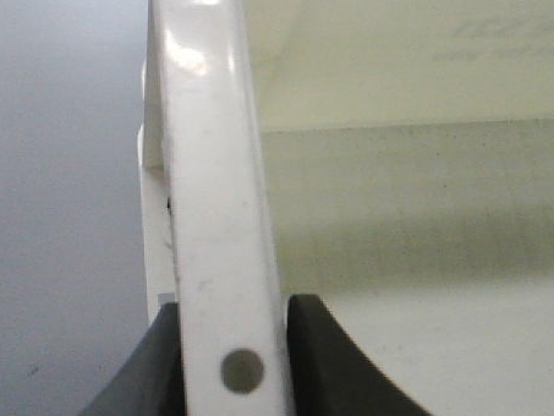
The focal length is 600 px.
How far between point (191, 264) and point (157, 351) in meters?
0.016

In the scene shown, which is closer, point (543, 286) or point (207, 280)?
point (207, 280)

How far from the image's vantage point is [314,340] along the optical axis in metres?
0.100

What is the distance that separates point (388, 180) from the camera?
354mm

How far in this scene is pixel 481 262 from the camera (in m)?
0.345

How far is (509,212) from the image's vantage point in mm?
362

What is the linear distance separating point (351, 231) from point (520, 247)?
0.320 ft

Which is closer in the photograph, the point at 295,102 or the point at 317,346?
the point at 317,346

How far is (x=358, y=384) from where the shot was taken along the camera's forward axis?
0.087m

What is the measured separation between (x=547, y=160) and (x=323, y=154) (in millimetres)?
140

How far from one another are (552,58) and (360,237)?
0.132 metres

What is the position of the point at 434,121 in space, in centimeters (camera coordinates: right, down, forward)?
(9.3, -5.2, 36.8)

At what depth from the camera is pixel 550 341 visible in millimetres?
336

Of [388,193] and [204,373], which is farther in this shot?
[388,193]

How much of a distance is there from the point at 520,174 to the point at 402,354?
13.9 centimetres

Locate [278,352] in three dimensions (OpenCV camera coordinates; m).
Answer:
(0.000, 0.021, 0.090)

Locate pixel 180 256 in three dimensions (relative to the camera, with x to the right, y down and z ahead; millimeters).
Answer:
(-15, 7, 91)

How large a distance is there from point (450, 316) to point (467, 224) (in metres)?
0.056

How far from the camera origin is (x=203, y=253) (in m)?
0.092

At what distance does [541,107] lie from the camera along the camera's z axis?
1.225ft

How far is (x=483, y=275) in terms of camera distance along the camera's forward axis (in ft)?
1.123
